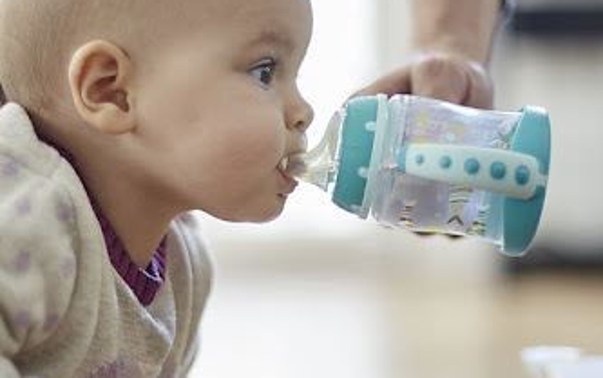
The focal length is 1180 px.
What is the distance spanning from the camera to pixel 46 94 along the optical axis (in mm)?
742

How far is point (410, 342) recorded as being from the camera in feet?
7.12

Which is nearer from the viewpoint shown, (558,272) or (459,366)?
(459,366)

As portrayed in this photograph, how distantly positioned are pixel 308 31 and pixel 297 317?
178cm

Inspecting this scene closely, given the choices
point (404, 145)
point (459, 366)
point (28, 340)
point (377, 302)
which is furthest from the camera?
point (377, 302)

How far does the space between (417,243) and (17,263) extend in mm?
2756

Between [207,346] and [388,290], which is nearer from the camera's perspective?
[207,346]

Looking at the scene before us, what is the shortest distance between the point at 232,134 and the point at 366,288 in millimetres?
2330

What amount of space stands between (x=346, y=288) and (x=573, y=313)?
0.70 metres

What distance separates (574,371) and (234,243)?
2459 millimetres

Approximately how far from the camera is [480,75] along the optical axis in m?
0.96

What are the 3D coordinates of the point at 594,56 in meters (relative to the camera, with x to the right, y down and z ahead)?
(0.75, -0.34, 3.02)

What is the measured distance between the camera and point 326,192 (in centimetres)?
84

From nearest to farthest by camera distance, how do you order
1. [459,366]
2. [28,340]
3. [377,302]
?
[28,340] → [459,366] → [377,302]

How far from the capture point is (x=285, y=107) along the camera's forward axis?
2.47 ft

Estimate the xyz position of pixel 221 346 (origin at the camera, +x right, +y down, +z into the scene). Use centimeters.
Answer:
(-14, 28, 212)

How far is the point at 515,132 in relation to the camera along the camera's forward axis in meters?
0.78

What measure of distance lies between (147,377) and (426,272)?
8.38ft

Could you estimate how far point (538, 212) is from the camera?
77cm

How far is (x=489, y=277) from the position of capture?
10.1ft

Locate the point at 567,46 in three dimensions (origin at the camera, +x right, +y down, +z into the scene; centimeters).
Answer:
(67, -36, 296)

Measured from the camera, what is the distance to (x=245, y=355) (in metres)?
2.02

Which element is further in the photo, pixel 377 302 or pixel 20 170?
pixel 377 302
